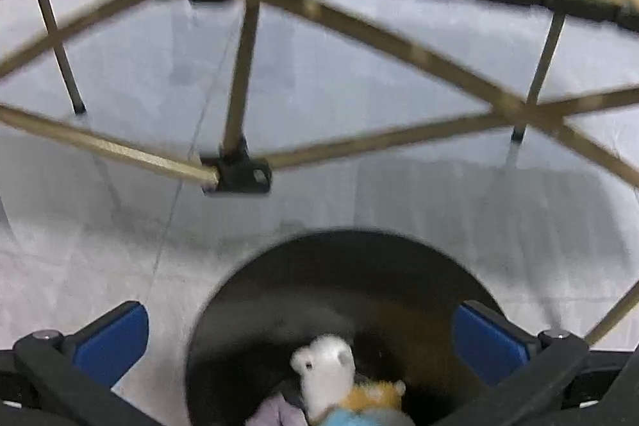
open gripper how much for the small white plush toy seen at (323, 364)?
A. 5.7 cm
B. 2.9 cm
A
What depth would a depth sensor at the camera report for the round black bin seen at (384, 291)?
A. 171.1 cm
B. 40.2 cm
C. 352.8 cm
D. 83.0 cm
B
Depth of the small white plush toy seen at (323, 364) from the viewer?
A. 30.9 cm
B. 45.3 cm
B
